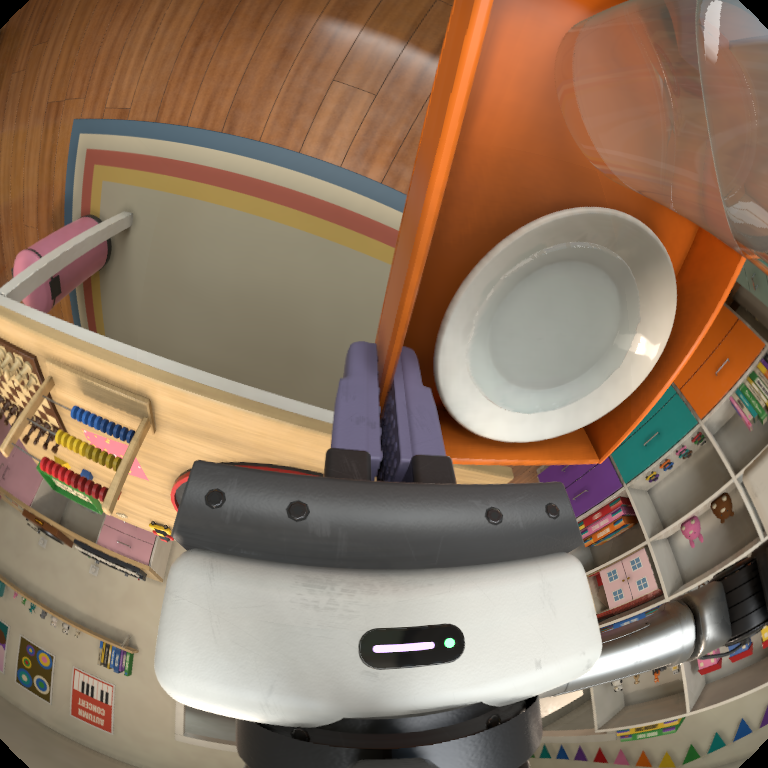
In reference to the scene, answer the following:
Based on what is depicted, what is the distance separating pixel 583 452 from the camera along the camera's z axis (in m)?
0.151

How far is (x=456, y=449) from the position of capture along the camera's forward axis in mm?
139

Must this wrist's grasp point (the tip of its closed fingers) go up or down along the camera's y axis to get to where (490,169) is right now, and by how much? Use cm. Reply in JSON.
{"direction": "up", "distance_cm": 6.7}

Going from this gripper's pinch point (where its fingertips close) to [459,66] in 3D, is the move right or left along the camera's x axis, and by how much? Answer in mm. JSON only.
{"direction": "right", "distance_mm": 20}

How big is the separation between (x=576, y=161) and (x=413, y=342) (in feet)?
0.317

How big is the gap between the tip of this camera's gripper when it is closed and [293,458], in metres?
0.432

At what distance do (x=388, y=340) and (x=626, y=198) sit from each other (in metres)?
0.111

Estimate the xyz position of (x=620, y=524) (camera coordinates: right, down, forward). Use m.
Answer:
(1.304, 0.775, 1.273)

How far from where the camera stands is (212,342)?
3.879 ft

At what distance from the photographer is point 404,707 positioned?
0.106 feet

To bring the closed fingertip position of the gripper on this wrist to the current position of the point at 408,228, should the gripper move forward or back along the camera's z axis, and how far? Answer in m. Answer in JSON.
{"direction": "back", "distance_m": 0.050}

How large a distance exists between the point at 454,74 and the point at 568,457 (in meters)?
0.170

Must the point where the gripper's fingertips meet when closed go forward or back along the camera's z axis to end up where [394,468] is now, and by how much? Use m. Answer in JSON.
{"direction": "back", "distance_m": 0.044}

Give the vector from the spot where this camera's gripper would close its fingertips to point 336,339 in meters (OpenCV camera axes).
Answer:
(-0.181, -0.172, 1.079)

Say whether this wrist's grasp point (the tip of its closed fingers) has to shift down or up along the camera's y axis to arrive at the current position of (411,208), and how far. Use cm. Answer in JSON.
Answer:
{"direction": "up", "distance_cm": 4.8}

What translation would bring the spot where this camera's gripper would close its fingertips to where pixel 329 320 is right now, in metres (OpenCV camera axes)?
(-0.200, -0.236, 1.019)

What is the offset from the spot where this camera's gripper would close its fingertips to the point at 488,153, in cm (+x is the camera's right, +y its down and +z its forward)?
(3.7, -7.1, -5.4)

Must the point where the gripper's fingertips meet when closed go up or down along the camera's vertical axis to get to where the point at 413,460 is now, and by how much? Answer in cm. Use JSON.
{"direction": "down", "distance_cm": 2.2}

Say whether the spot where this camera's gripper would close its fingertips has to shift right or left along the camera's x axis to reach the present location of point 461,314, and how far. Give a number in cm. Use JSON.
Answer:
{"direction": "right", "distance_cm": 2.8}

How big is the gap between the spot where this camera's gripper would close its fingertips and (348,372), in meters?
0.029
